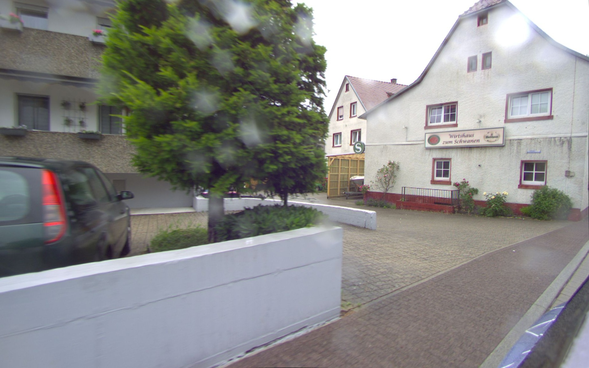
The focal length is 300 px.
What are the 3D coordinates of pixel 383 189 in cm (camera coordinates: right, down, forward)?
(551, 52, 1817)

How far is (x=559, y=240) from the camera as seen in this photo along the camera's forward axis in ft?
24.5

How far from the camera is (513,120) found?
13.4 meters

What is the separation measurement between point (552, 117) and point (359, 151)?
9.44 metres

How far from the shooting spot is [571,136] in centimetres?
1195

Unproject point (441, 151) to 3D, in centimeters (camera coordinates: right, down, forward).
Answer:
(778, -142, 1566)

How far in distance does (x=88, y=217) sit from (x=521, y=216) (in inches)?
603

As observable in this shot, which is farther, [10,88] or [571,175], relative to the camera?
[571,175]

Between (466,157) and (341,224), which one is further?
(466,157)

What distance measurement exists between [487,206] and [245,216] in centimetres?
1129

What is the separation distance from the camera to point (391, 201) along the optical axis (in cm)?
1750

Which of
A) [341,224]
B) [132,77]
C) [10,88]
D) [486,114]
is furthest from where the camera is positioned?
[486,114]

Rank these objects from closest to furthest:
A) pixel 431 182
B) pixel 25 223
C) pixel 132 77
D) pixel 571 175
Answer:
pixel 25 223
pixel 132 77
pixel 571 175
pixel 431 182

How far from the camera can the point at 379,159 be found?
723 inches

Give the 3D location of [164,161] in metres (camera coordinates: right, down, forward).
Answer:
(-1.12, -0.17, 2.71)

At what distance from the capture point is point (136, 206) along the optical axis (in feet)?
8.21

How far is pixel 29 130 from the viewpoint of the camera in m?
8.62

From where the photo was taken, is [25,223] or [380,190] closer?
[25,223]

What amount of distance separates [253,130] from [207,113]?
1.47 feet

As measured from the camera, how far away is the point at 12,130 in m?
8.36

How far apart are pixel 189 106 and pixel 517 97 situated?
15.7 meters

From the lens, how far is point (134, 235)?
6.68 m

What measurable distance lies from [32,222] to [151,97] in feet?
4.06
